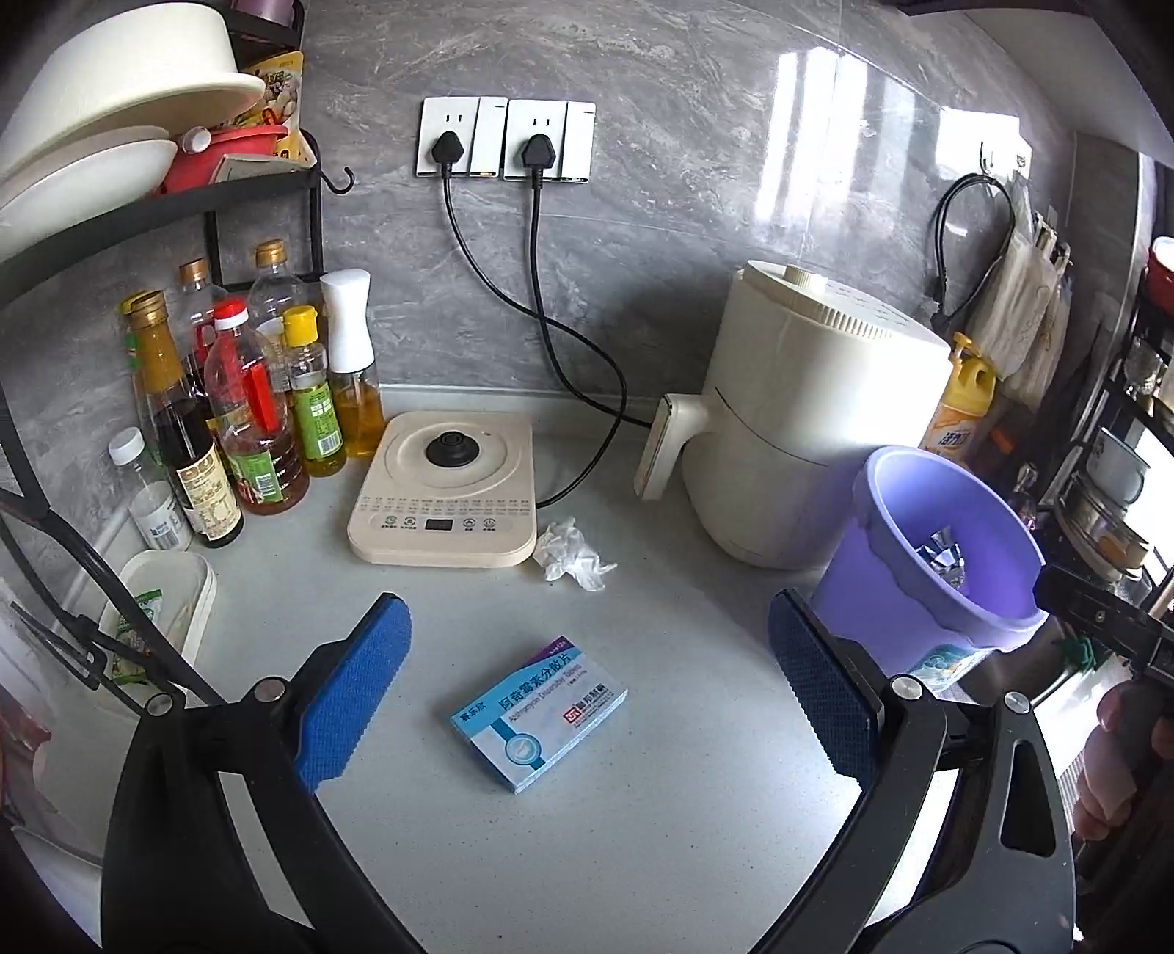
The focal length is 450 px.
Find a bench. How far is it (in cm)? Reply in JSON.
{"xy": [661, 830], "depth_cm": 21.8}
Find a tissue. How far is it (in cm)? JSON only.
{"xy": [571, 552], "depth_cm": 38.0}
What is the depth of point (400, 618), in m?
0.104
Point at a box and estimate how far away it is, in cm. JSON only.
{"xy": [540, 716], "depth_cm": 25.9}
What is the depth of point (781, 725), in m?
0.283
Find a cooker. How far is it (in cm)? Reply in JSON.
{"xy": [445, 500], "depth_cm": 40.3}
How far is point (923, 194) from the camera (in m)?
0.381
